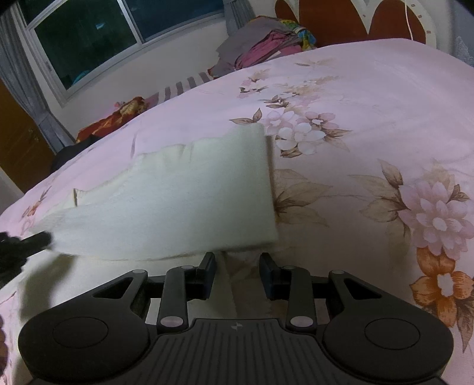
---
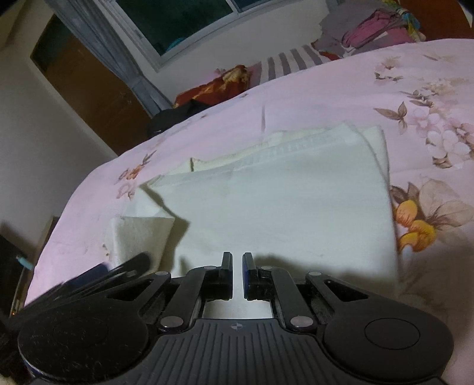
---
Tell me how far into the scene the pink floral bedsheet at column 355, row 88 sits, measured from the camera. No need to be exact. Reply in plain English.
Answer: Approximately 0.27 m.
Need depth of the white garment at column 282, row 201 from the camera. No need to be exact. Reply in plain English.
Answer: The depth is 0.22 m.
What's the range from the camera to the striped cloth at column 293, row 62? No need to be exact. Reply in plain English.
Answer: The depth is 1.17 m.
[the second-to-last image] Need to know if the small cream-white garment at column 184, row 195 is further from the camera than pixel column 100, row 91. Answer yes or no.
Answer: no
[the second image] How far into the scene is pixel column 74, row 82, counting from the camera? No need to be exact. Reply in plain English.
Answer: Estimated at 1.61 m.
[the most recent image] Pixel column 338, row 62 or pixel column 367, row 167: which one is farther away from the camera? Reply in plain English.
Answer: Pixel column 338, row 62 is deeper.
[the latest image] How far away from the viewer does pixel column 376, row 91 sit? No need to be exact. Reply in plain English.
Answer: I'd estimate 0.25 m.
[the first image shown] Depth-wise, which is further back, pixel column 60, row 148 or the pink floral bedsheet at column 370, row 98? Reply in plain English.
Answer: Pixel column 60, row 148 is deeper.
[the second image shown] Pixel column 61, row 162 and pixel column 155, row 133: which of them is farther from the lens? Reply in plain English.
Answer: That's pixel column 61, row 162.
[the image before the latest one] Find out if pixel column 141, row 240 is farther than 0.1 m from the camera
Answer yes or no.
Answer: yes
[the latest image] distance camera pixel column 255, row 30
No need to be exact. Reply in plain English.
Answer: I'd say 1.32 m.
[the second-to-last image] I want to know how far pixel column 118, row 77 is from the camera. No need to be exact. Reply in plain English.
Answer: Somewhere near 1.40 m.
